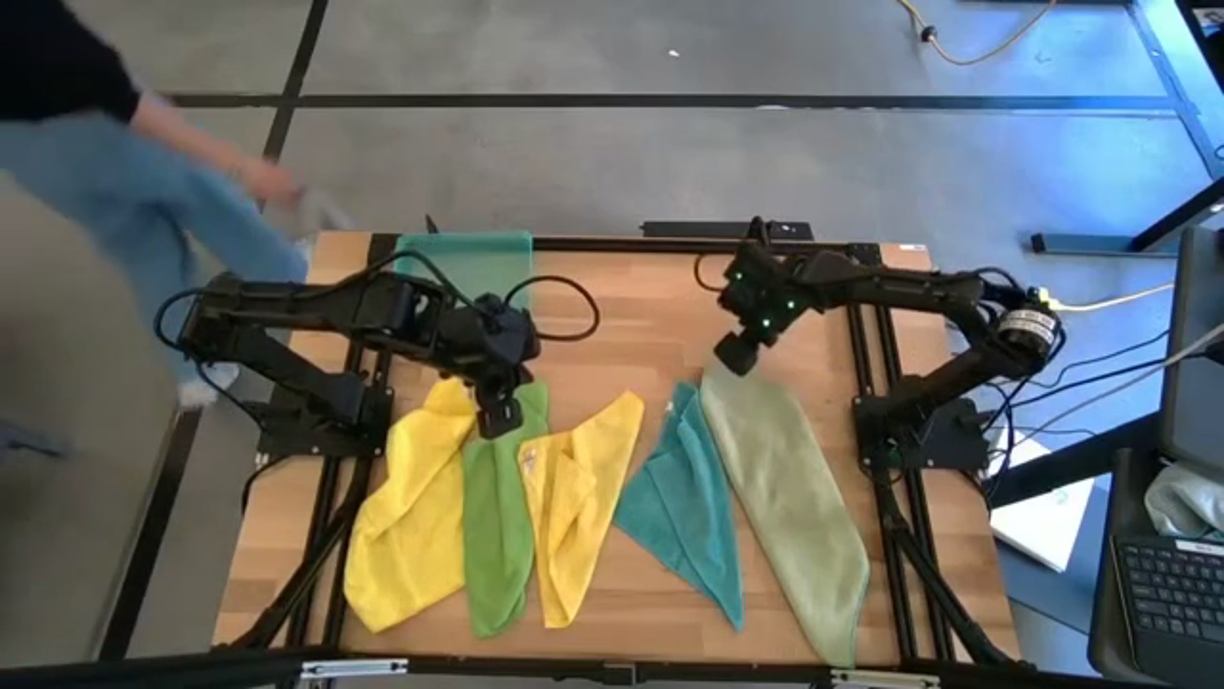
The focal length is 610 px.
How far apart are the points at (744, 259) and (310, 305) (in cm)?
56.9
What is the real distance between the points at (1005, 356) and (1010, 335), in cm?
2.4
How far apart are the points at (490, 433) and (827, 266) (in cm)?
48.6
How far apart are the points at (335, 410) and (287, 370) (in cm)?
11.0
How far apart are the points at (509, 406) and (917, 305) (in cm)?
50.2
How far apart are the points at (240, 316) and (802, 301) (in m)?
0.67
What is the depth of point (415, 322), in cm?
64.5
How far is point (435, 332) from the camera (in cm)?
61.3
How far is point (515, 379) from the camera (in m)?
0.74
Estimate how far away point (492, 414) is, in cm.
70.4
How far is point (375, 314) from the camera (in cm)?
58.3
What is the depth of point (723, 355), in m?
0.93
